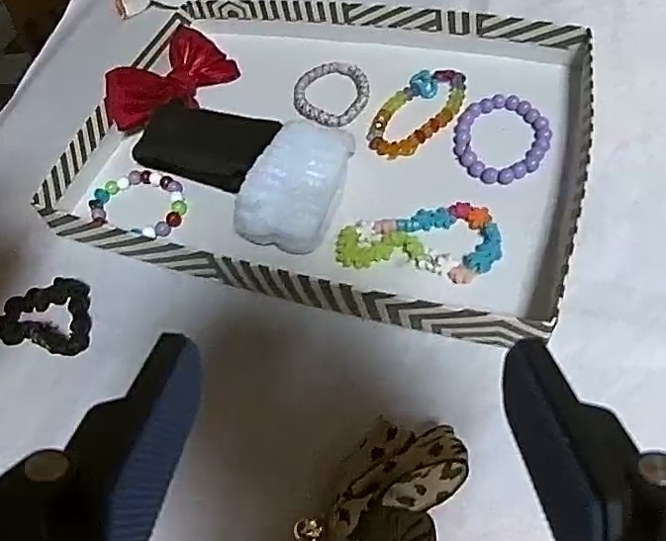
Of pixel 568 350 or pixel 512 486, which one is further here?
pixel 568 350

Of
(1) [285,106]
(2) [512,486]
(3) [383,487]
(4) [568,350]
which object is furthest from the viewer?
(1) [285,106]

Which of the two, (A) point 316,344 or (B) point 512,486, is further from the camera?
(A) point 316,344

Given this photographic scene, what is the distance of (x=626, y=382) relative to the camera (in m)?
0.274

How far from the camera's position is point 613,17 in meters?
0.419

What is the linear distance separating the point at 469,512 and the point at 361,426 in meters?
0.068

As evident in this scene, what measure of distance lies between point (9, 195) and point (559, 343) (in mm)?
410

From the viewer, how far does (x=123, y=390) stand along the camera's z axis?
32.5 centimetres

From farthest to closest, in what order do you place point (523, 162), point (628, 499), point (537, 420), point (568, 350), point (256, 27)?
point (256, 27)
point (523, 162)
point (568, 350)
point (537, 420)
point (628, 499)

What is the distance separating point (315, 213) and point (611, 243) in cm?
16.8

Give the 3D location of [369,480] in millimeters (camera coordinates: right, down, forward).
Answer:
(15, 90, 250)

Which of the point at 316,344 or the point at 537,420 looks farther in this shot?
the point at 316,344

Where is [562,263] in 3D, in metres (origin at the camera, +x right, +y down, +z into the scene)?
(0.115, -0.001, 0.290)

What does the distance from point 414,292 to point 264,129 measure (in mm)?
141

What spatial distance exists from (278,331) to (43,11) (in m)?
1.137

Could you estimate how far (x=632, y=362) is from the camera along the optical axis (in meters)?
0.279

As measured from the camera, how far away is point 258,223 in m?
0.330

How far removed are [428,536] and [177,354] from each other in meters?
0.178

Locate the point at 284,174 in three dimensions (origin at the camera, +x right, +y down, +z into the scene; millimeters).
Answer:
(-27, -53, 336)

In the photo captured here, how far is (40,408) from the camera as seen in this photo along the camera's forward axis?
326 mm

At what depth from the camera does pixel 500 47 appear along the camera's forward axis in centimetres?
40.0

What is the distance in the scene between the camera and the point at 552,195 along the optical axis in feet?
1.111

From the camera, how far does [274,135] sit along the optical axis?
35.2cm
